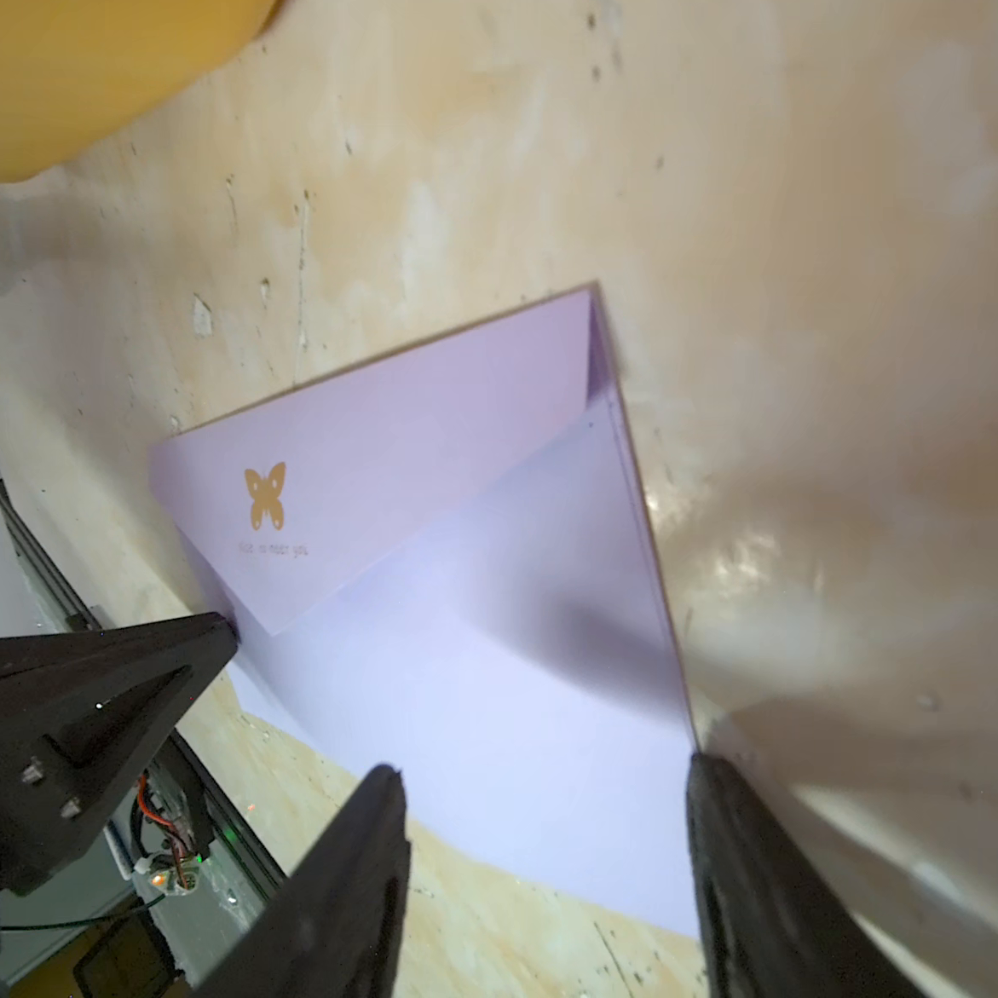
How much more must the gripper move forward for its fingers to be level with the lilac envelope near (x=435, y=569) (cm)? 4.3 centimeters
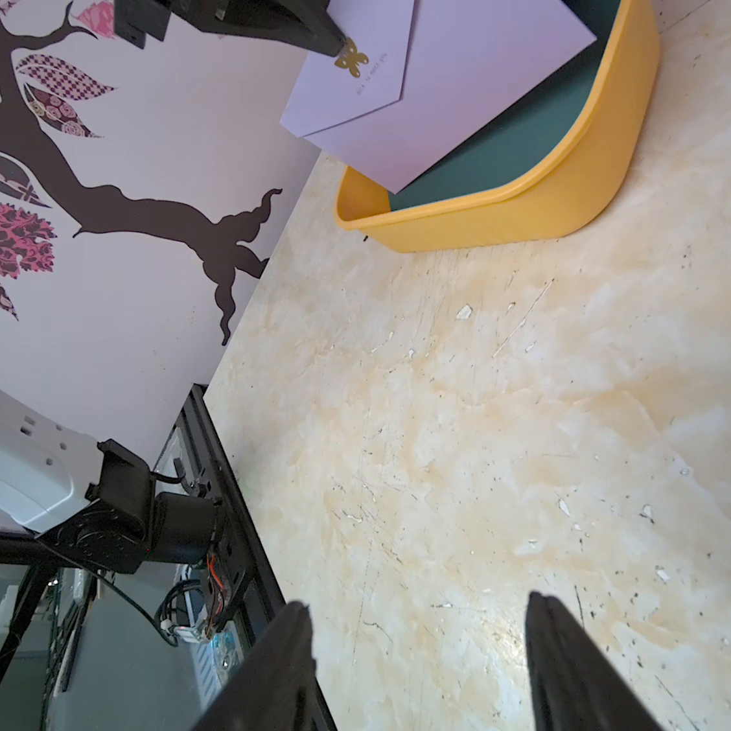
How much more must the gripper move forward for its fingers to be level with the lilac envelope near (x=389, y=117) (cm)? 29.4 centimeters
